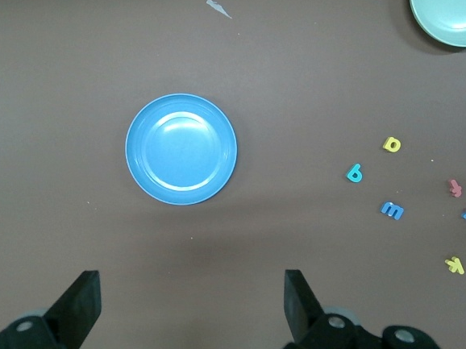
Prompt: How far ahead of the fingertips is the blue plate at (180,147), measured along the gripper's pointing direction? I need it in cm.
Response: 41.0

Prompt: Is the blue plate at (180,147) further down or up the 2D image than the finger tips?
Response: Up.

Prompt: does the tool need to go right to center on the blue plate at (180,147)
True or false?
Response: False.

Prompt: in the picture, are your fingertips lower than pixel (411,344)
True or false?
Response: False.

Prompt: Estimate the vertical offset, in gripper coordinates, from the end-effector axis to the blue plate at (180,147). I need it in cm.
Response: up by 4.7

